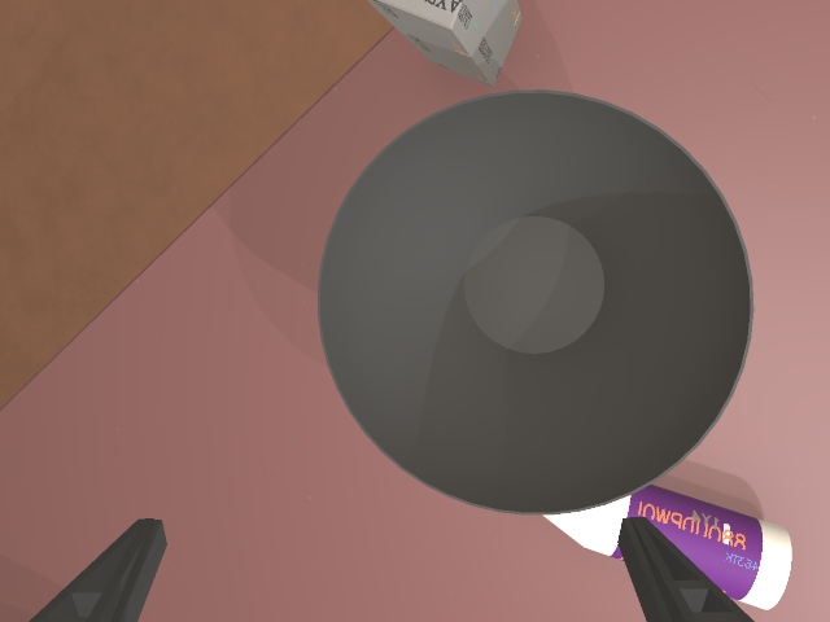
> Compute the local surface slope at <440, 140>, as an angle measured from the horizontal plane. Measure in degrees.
~68 degrees
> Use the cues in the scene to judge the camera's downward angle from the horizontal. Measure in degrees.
~74 degrees
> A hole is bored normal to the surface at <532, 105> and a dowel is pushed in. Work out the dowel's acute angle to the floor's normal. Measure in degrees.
~73 degrees
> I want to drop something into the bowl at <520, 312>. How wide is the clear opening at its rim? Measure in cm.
~19.3 centimetres
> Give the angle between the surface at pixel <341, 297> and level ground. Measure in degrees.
~69 degrees
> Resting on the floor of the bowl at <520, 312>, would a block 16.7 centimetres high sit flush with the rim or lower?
No
